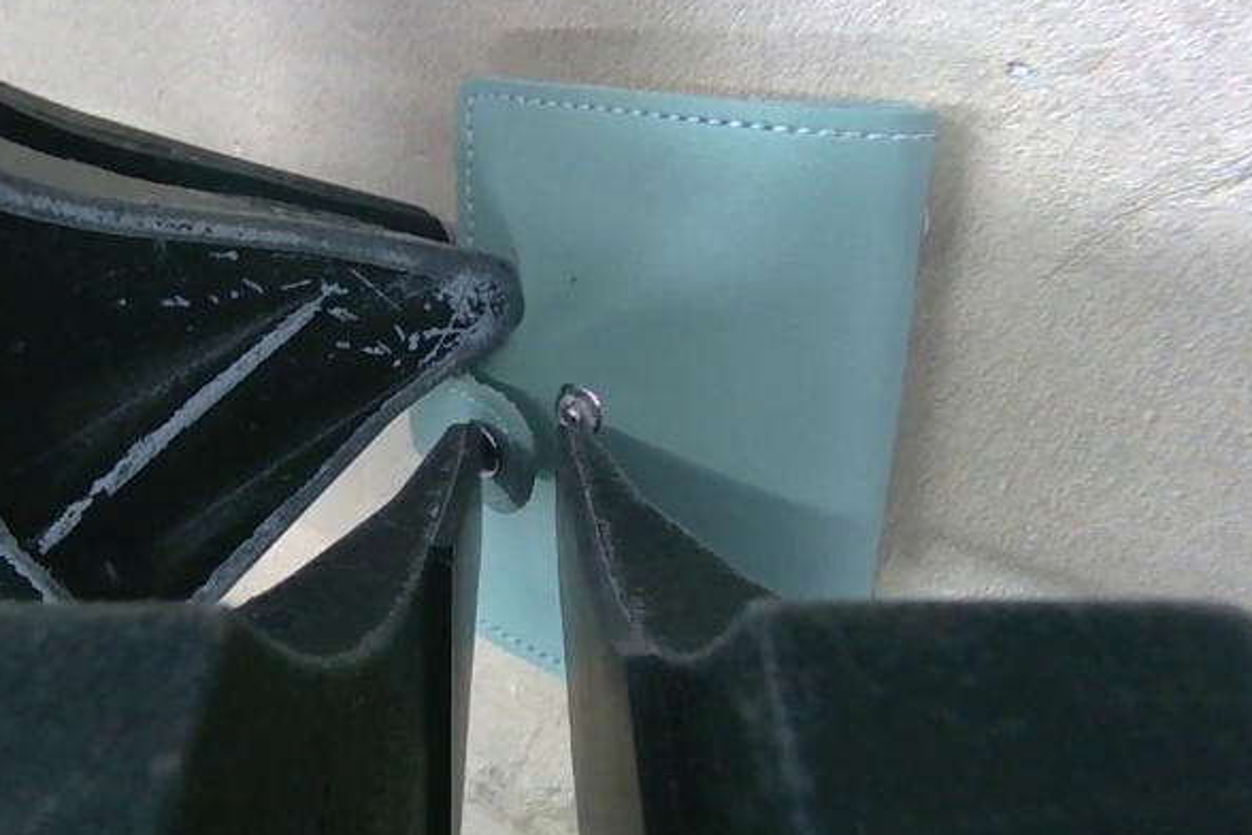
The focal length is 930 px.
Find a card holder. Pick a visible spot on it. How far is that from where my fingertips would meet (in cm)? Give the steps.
Where the fingertips would meet: pixel (516, 442), depth ≈ 15.0 cm
Card holder: pixel (735, 312), depth ≈ 13.0 cm
Ahead = object depth - fingertip depth = 13.0 - 15.0 = -2.0 cm
Right of the fingertips ≈ 3.1 cm
Down from the fingertips ≈ -2.0 cm
Total distance = √(ahead² + right² + down²) = √((-2.0)² + 3.1² + (-2.0)²) = 4.2 cm
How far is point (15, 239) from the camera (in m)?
0.103
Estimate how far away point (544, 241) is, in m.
0.145
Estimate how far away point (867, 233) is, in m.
0.118
